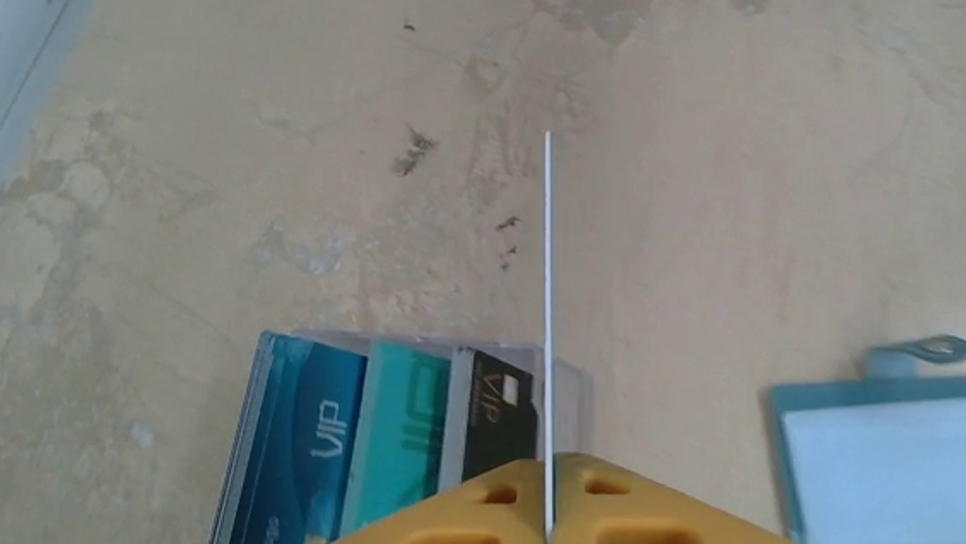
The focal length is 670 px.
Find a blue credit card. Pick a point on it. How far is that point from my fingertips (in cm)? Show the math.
Where the fingertips would meet: at (546, 485), depth ≈ 9.4 cm
Blue credit card: at (282, 503), depth ≈ 23.4 cm
Forward = object depth - fingertip depth = 23.4 - 9.4 = 14.0 cm
Right of the fingertips ≈ -9.2 cm
Down from the fingertips ≈ 5.8 cm
Total distance = √(forward² + right² + down²) = √(14.0² + (-9.2)² + 5.8²) = 17.7 cm
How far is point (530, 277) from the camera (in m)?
0.335
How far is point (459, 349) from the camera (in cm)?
26.5
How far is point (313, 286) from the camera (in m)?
0.349
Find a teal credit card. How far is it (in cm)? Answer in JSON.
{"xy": [400, 425], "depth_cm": 25.6}
